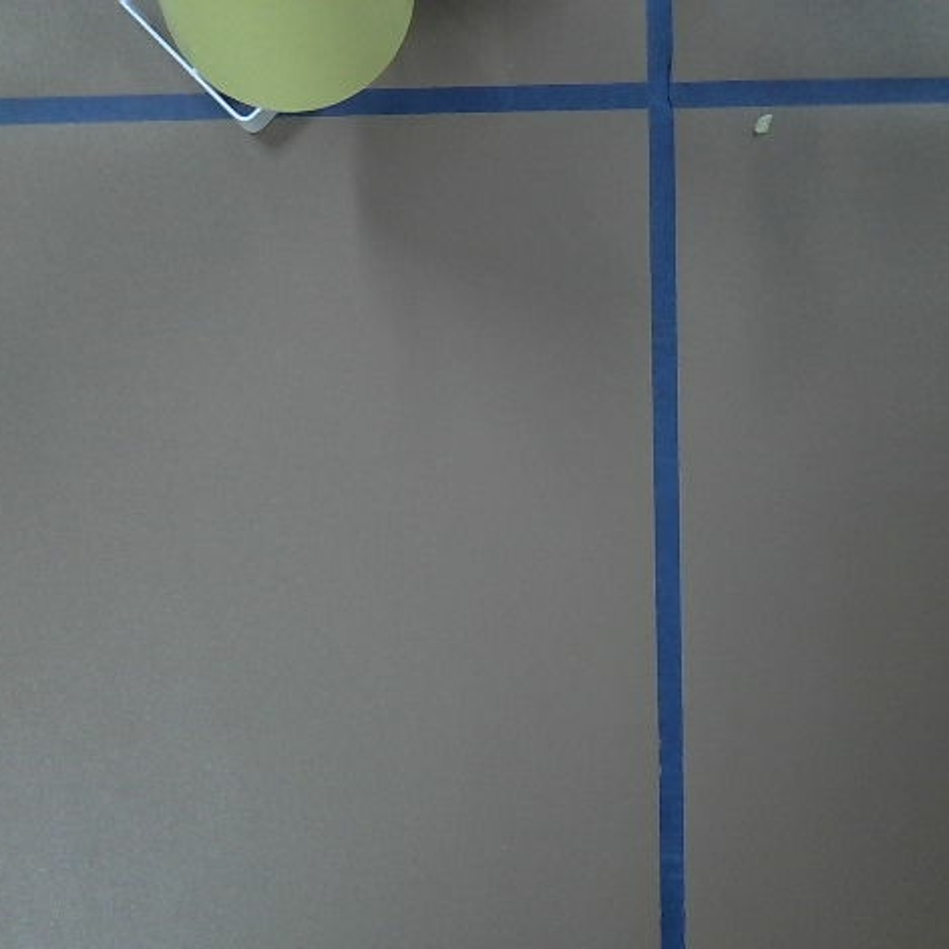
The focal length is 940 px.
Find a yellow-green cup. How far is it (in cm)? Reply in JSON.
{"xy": [282, 55], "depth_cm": 25.4}
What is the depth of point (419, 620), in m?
0.373
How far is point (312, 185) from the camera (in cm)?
36.1
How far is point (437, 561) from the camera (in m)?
0.371
